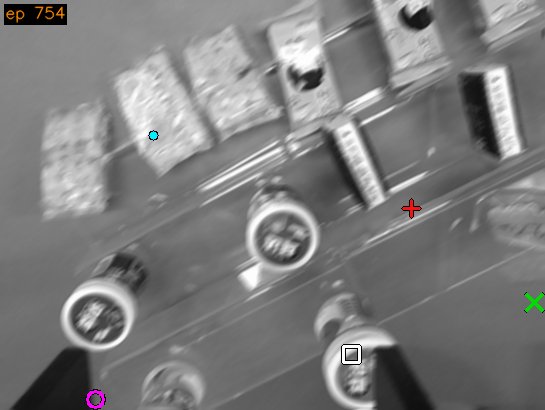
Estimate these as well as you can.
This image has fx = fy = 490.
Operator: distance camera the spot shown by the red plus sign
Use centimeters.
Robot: Depth: 55.2 centimetres.
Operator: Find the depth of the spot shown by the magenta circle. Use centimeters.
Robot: That's 59.1 centimetres.
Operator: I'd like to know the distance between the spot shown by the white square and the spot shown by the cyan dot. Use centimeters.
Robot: Approximately 28.6 centimetres.
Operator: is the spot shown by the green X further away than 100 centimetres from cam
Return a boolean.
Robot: False
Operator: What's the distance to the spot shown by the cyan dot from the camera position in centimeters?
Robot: Looks like 48.5 centimetres.
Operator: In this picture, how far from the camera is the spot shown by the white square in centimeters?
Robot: About 33.6 centimetres.
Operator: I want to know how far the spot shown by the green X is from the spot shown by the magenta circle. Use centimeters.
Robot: Straight line: 53.9 centimetres.
